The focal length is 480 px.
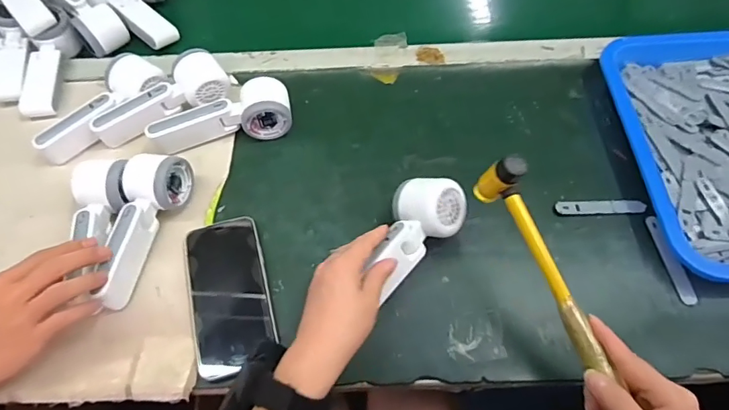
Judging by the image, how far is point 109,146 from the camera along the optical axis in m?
0.591

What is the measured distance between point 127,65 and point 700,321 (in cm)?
68.7

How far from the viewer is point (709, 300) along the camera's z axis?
18.18 inches

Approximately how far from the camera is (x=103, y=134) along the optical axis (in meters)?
0.577

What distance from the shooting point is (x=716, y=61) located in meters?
0.597

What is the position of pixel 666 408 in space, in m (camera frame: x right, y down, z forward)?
(0.215, 0.145, 0.343)

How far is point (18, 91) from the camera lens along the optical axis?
0.619m

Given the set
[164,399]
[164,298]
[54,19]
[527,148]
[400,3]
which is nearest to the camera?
[164,399]

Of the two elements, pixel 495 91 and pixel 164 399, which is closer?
pixel 164 399

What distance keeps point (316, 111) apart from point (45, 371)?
395 millimetres

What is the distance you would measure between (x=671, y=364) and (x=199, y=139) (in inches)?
21.57

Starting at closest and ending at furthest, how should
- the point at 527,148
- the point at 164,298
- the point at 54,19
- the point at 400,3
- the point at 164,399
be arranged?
1. the point at 164,399
2. the point at 164,298
3. the point at 527,148
4. the point at 54,19
5. the point at 400,3

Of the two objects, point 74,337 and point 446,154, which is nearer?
point 74,337

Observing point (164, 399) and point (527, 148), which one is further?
point (527, 148)

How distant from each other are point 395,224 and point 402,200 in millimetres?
34

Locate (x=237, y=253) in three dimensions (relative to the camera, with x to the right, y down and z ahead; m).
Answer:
(-0.132, 0.050, 0.501)

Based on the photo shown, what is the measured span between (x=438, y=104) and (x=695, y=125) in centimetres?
29.2

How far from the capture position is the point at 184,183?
538 millimetres

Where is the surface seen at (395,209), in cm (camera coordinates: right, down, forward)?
(3.2, 0.4, 49.2)

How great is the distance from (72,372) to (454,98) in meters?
0.515

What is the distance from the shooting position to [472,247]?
51.7 cm

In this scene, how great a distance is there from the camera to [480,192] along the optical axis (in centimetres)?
44.4

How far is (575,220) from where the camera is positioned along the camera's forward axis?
515 millimetres
